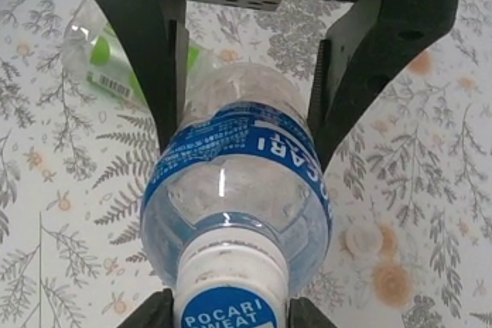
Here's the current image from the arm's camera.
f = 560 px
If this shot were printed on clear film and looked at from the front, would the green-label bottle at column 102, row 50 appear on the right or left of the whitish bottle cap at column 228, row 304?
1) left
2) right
1)
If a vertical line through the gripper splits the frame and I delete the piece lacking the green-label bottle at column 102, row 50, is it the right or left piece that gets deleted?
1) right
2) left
1)
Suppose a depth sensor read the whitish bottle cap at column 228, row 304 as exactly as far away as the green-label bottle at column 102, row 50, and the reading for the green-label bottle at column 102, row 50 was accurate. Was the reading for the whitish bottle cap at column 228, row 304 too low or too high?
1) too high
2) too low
1)
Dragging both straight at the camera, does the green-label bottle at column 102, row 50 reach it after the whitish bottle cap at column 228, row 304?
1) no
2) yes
2)
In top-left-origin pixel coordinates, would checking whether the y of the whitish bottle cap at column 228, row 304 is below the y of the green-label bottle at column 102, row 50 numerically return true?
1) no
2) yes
1)
